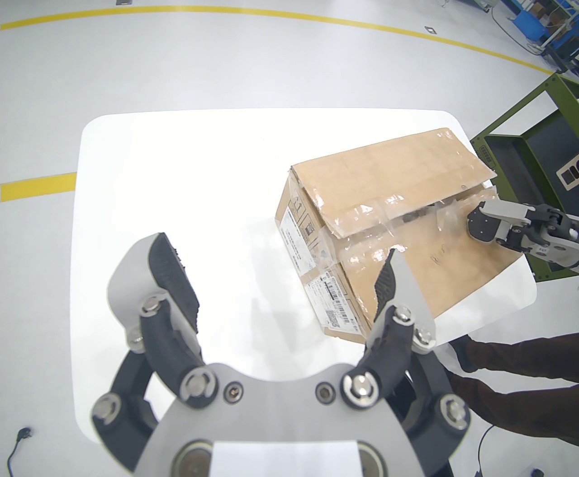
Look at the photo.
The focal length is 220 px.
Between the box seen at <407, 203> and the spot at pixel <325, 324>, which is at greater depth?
The spot at pixel <325, 324>
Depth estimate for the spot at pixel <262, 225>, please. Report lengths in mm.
416 mm
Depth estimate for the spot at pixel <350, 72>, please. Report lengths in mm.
1645 mm
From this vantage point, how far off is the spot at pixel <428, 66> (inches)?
75.8 in
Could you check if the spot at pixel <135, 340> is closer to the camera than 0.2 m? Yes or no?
Yes
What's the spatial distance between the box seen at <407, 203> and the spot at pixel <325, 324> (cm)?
21.6 cm
